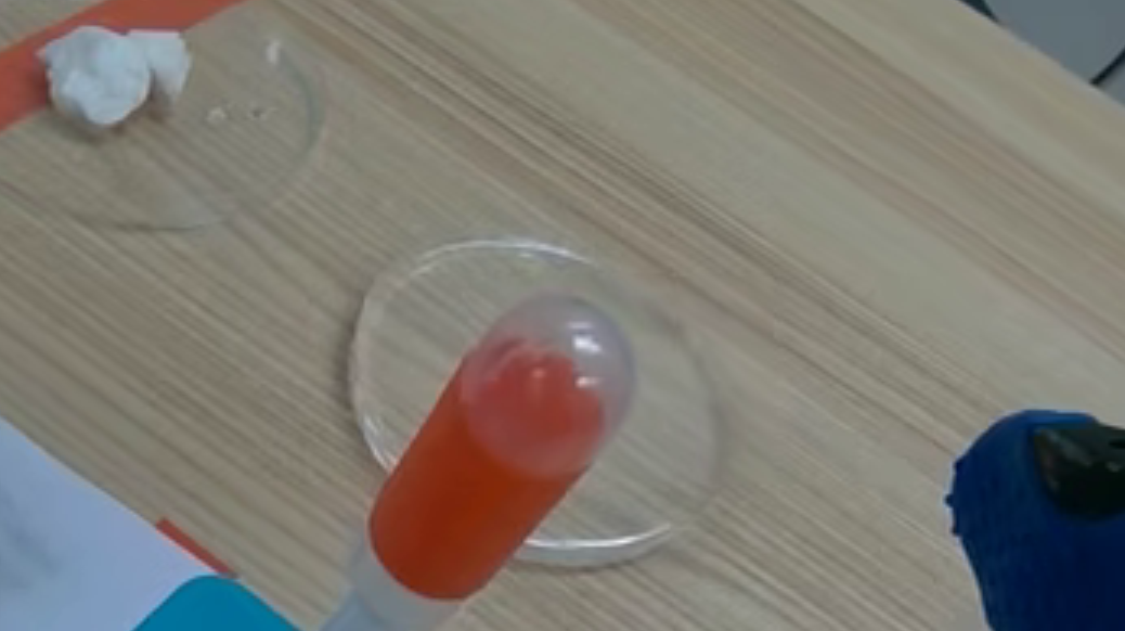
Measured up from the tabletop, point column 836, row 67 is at 0 millimetres.
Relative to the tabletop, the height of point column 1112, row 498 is 161 millimetres.
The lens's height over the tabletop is 223 millimetres.
